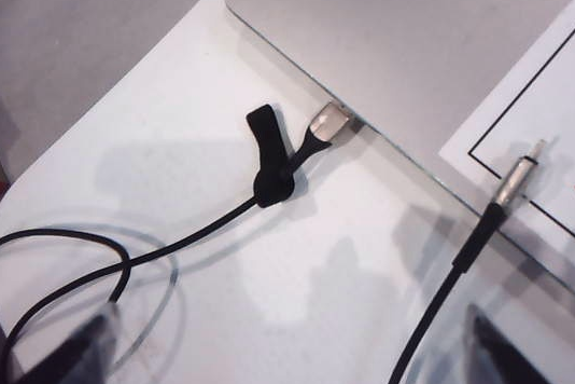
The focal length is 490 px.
how far from the silvery plug at (331, 125) are the gripper tips right now
Answer in cm. Roughly is fine. Say it as you would aloud. twelve centimetres
